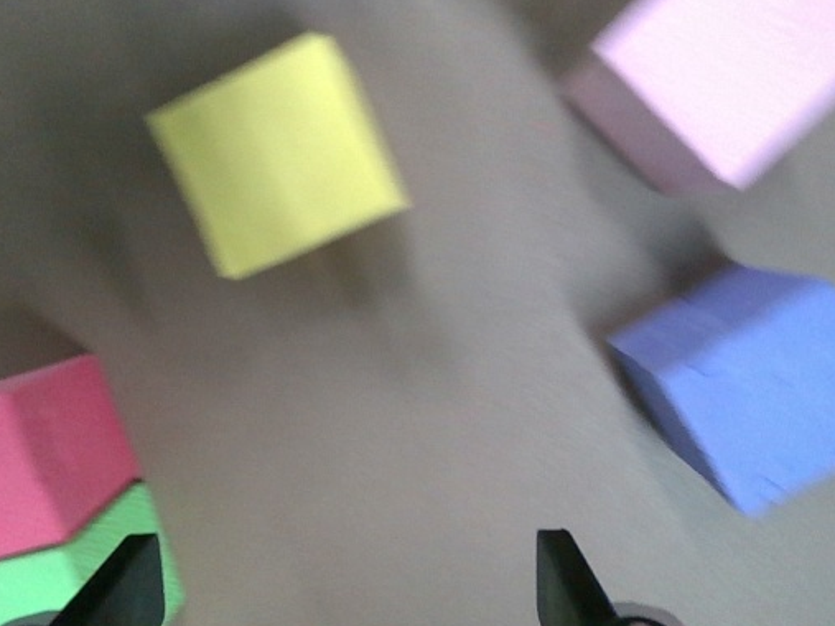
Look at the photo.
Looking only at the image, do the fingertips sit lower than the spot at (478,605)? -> No.
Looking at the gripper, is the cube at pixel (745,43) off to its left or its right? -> Right, no doubt.
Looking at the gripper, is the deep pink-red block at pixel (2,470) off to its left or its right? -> Left, no doubt.
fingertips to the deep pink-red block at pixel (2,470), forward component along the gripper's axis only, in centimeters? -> 7.3 centimeters.
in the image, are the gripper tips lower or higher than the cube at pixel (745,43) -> The gripper tips are lower in the image.
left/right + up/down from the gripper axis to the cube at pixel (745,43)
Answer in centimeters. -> Shift 11.7 centimeters right and 13.6 centimeters up.
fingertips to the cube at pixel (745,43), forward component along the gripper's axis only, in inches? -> Looks like 1.6 inches.
